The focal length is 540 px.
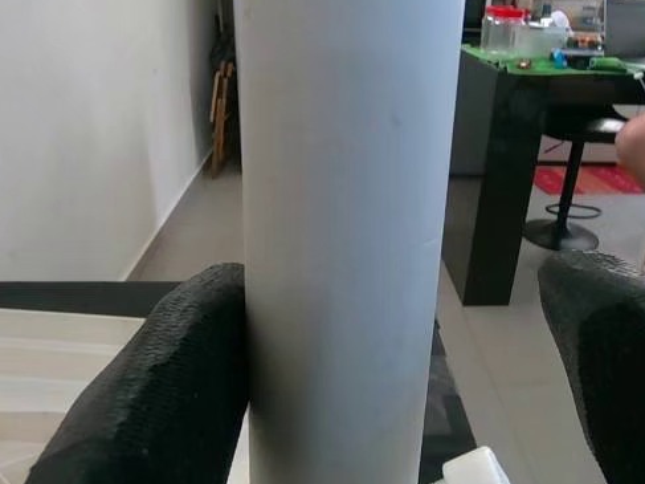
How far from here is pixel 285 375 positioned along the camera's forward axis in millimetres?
83

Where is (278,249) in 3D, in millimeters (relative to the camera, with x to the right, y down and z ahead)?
(-6, 1, 77)

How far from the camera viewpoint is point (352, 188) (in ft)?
0.235

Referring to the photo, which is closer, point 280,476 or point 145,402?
point 145,402

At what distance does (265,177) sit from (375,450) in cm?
4.6

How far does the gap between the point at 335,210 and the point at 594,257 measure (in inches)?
1.87

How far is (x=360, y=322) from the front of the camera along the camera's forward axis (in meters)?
0.078

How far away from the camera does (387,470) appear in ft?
0.291

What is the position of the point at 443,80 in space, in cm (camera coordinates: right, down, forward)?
(1.7, -2.3, 7.3)

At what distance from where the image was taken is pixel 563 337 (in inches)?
3.46

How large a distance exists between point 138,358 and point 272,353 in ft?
0.067

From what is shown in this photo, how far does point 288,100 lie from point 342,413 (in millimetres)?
47

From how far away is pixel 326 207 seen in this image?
0.073 m

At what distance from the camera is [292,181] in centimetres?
7.3

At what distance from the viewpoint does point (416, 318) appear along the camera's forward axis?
8.1 cm

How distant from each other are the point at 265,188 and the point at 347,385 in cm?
3.2

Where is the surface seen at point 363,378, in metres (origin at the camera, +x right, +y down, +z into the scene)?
(0.006, 0.020, 0.081)

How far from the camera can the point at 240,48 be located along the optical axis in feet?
0.246
